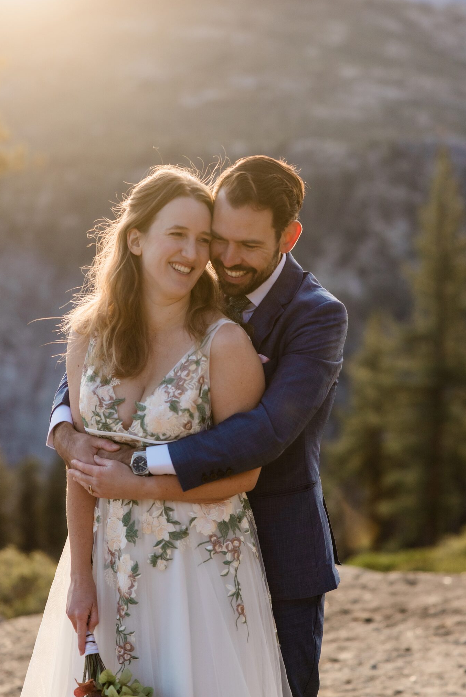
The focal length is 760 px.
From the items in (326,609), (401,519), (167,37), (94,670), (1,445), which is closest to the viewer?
(94,670)

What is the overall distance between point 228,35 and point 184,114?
18670 mm

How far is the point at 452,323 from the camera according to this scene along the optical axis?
27.2 meters

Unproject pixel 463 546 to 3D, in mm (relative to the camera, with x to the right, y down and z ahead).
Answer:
(4451, 3831, 14710)

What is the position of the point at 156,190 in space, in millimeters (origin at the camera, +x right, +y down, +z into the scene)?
(-254, -524, 2516)

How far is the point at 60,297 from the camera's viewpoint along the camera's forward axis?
1795 inches

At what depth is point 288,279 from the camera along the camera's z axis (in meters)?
2.82

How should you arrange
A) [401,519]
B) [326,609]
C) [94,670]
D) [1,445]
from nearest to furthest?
[94,670] → [326,609] → [401,519] → [1,445]

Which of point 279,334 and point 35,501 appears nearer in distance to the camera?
point 279,334

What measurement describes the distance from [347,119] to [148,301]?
6191 centimetres

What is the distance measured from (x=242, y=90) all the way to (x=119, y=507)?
6851 cm

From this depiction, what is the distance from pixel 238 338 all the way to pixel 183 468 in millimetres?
458

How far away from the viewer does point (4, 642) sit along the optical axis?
6.28 m

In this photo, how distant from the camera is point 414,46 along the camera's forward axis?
76065 millimetres

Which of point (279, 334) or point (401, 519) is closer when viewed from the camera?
point (279, 334)

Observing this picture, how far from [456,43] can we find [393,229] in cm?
4052

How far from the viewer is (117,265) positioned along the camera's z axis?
2577 millimetres

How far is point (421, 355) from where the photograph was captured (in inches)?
1097

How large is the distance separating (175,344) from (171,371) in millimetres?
106

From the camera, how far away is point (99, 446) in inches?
99.6

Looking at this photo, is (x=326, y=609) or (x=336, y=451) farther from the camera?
(x=336, y=451)

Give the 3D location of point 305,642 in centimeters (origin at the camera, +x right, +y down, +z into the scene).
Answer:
(26, 107, 279)

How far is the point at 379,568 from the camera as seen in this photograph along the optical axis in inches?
496
